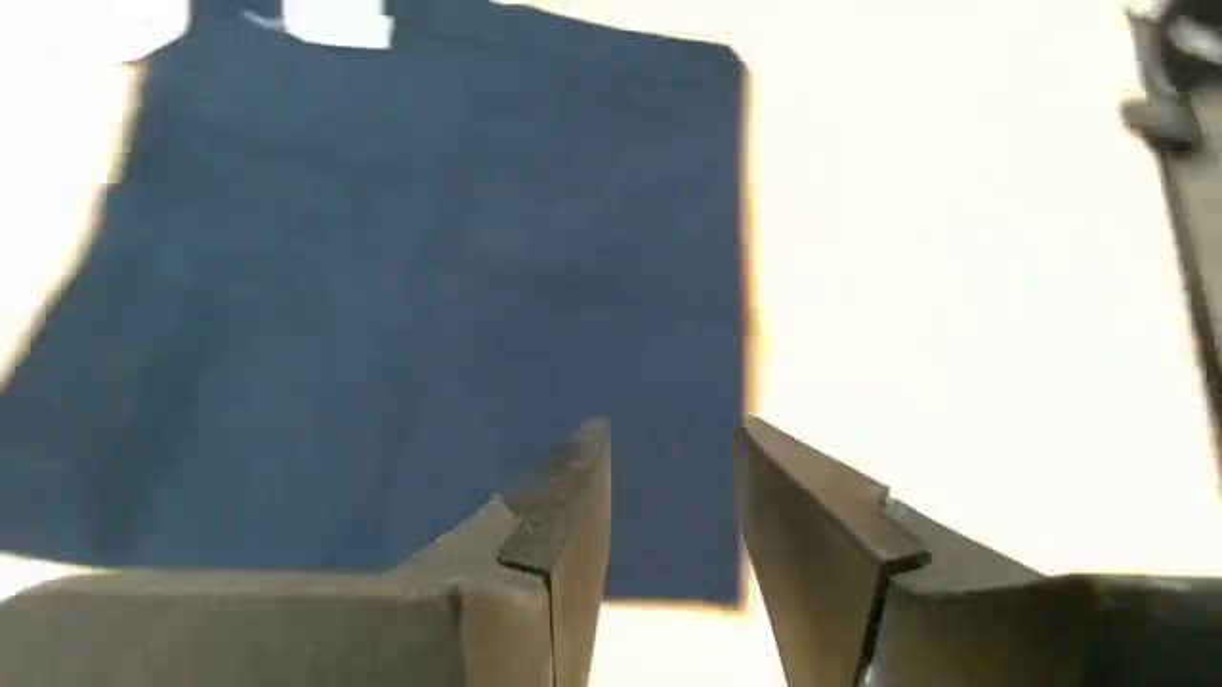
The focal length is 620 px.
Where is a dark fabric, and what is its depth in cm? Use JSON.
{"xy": [409, 273], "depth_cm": 21.6}
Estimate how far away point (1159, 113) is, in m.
0.340
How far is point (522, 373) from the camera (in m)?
0.214
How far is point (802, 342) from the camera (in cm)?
24.5
